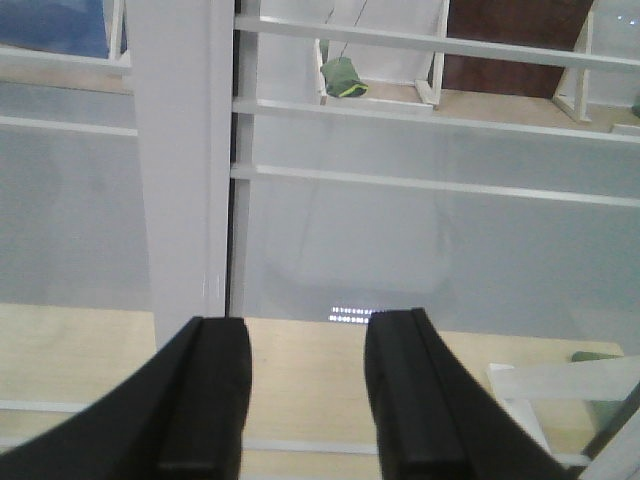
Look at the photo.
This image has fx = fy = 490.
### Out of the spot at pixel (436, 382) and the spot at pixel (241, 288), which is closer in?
spot at pixel (436, 382)

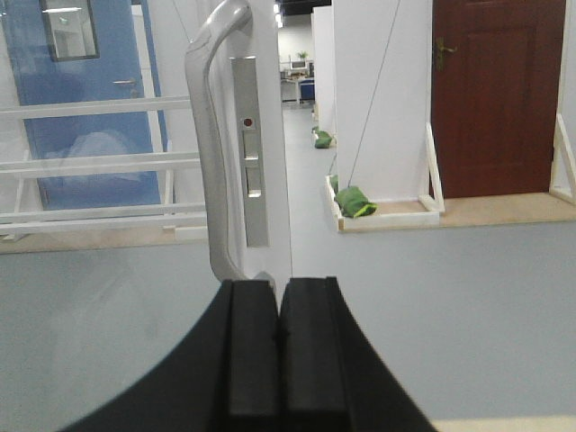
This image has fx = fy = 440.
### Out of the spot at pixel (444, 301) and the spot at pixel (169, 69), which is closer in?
spot at pixel (169, 69)

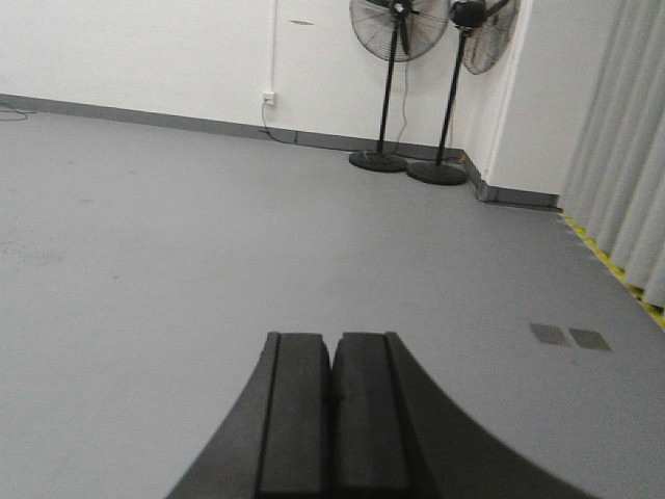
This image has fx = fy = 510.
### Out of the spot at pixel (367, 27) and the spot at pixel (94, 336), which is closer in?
spot at pixel (94, 336)

